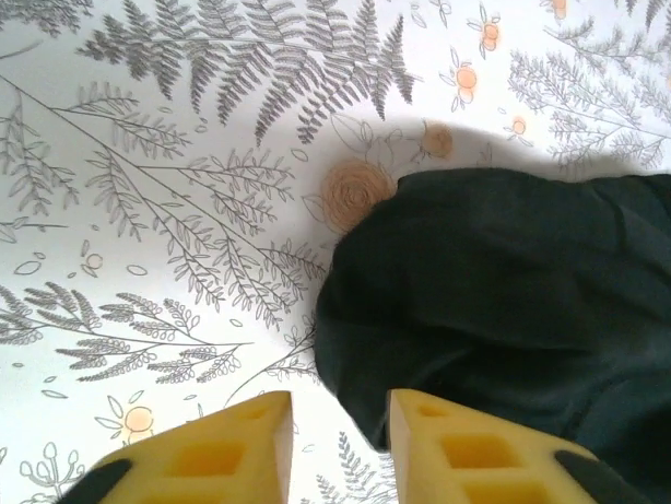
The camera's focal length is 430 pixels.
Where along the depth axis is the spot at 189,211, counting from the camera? 187 millimeters
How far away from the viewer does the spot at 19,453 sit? 160 millimeters
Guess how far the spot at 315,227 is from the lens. 205 millimeters
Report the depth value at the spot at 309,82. 211 millimeters
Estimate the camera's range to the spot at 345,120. 215 millimeters
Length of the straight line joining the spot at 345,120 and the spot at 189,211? 89 millimeters
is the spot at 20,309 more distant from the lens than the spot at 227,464 yes
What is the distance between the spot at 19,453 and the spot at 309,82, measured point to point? 200 millimeters
